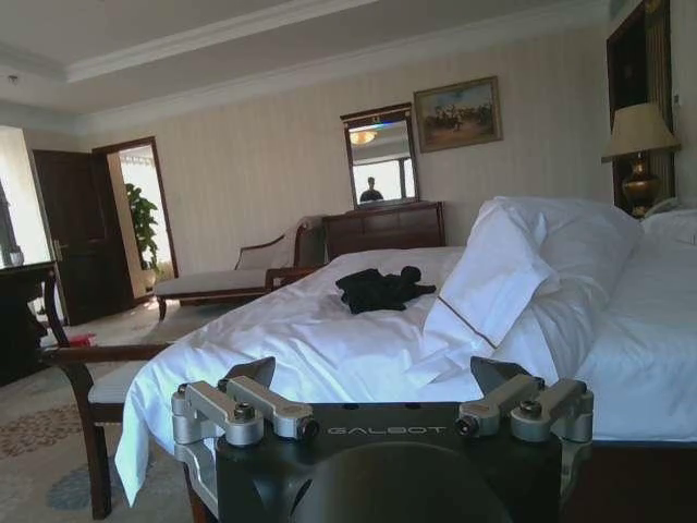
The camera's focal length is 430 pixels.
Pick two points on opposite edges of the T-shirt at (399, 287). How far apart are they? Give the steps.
Actual size ≈ 29.9 cm
Edges: (342, 292), (435, 285)
Size in pixels = √((435 - 342)² + (292 - 285)²) = 93 px
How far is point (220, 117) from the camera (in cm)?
479.0
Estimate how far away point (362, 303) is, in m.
1.228
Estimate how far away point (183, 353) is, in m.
1.048
